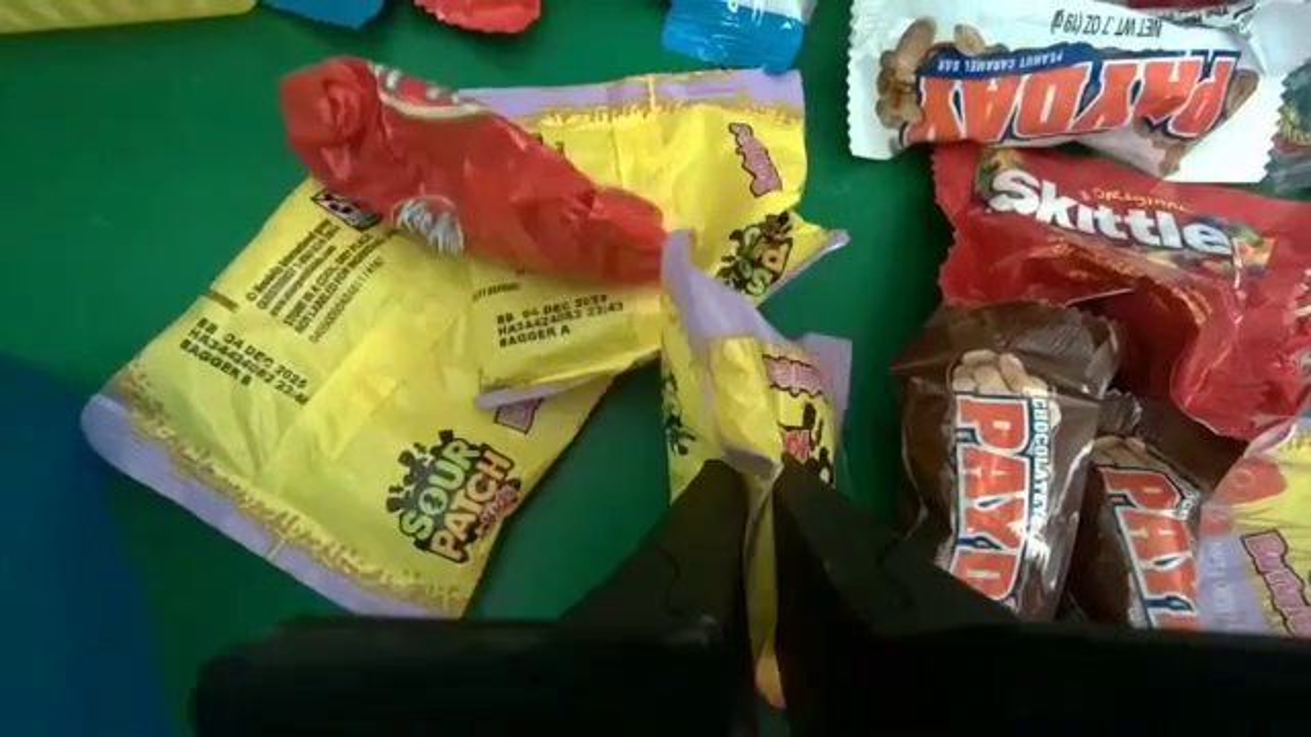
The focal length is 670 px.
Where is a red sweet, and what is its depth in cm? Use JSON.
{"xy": [412, 150], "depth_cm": 12.4}
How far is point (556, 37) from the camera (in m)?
0.16
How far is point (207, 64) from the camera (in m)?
0.15
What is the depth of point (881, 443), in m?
0.14
